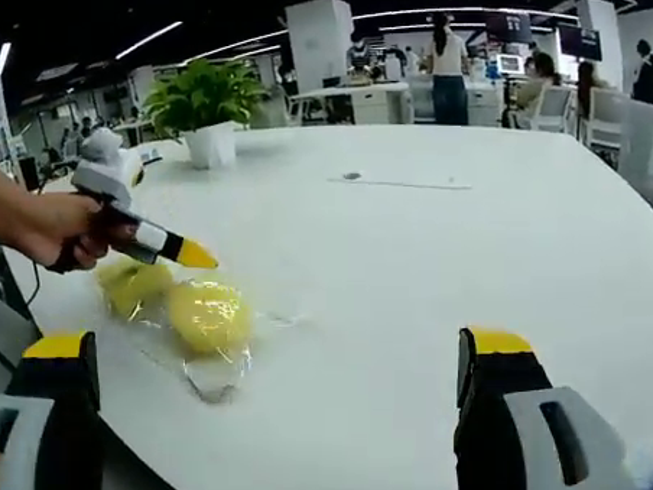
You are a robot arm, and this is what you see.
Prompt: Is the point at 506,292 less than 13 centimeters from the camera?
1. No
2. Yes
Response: 1.

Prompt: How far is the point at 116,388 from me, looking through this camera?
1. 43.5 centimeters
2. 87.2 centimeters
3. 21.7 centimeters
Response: 3.

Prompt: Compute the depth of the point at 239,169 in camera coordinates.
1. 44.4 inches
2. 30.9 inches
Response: 2.

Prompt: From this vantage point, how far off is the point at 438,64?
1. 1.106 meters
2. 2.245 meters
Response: 2.

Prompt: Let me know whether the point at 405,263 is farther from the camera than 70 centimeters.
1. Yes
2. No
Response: 2.

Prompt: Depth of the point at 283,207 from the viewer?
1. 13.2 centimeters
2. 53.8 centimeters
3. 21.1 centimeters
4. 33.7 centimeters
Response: 2.

